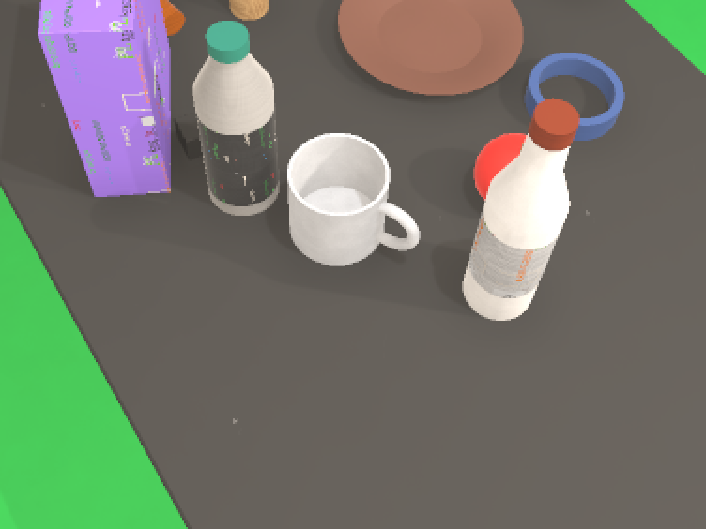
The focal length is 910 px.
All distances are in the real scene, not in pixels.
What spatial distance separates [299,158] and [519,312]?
0.221m

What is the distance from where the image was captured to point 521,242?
2.122 ft

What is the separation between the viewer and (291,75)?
879 millimetres

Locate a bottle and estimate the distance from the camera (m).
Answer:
[237, 122], 0.686 m

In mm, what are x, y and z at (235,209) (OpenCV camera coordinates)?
(-99, -48, 788)

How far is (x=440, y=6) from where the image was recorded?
930 millimetres

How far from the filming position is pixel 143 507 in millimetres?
1318

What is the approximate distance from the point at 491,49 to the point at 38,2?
452 mm

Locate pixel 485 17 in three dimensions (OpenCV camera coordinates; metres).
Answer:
(0.137, -0.256, 0.919)

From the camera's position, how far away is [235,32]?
2.130ft

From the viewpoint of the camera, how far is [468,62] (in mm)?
891

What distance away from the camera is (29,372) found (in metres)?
1.412

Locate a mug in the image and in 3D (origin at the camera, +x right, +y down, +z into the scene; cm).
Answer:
(342,186), at (-0.9, -7.0, 81.0)

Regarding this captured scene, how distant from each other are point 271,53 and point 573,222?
33.9 cm

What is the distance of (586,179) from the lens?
0.829 meters

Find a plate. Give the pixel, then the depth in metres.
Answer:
(430,27), 0.914 metres
